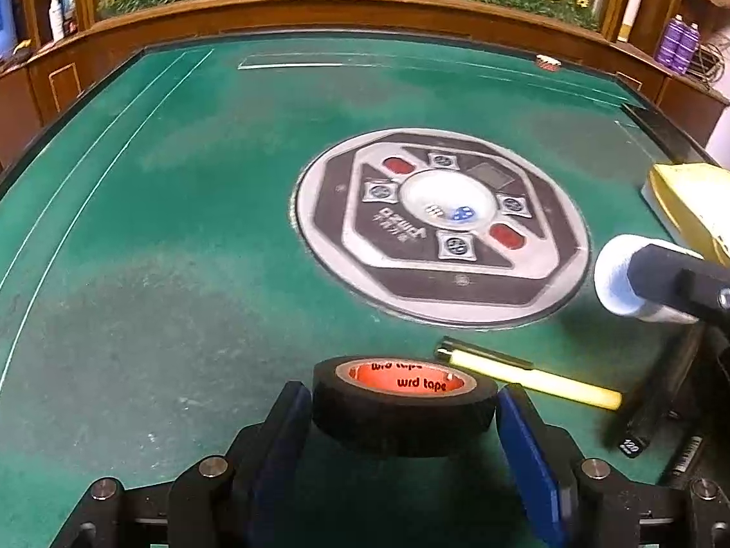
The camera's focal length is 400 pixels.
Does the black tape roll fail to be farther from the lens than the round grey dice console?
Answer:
yes
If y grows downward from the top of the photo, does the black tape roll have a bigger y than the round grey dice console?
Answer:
yes
